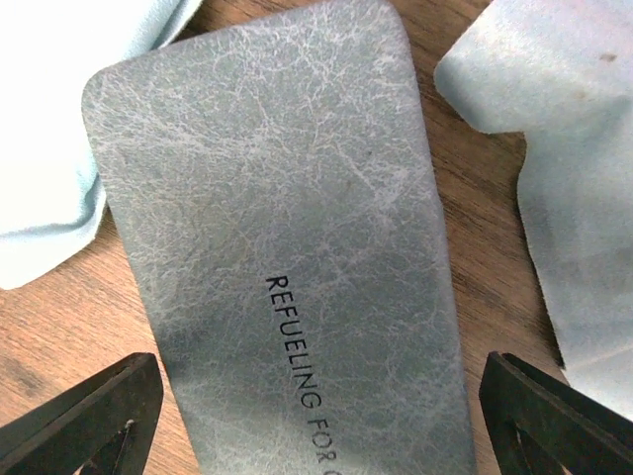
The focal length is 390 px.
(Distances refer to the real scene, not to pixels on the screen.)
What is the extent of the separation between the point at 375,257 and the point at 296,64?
38mm

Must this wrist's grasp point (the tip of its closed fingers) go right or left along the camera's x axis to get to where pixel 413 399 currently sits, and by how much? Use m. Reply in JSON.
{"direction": "right", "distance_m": 0.019}

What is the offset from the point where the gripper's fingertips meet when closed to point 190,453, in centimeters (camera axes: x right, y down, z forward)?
(-4.6, 4.2, 4.1)

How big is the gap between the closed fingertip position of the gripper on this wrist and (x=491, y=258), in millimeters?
56

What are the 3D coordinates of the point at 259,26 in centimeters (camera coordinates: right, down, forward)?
(-1.0, -3.7, 6.7)

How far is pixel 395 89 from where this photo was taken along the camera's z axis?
0.218 ft

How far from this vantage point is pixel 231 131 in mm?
72

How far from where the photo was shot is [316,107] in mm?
69

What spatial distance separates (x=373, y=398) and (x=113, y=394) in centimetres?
5.3

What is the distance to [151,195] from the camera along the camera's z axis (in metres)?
0.077

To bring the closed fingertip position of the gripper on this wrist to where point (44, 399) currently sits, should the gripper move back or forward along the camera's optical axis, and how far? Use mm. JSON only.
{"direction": "forward", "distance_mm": 44}

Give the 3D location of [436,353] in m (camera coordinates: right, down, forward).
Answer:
(0.024, 0.023, 0.077)

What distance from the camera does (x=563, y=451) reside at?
6.8 cm

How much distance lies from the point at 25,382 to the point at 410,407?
139 millimetres

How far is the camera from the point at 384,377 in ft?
0.259

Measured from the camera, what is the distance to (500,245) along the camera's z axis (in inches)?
4.10

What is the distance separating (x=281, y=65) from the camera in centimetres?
6.8

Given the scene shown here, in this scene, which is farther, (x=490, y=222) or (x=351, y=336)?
(x=490, y=222)

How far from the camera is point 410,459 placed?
0.269 ft

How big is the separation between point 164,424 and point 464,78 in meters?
0.140

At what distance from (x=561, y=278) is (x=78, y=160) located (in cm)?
13.4

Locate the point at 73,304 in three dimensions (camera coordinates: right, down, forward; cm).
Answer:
(-8.0, 2.2, 12.7)

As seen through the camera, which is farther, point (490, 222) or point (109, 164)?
point (490, 222)

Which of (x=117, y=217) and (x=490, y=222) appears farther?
(x=490, y=222)

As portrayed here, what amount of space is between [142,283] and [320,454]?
2.13 inches
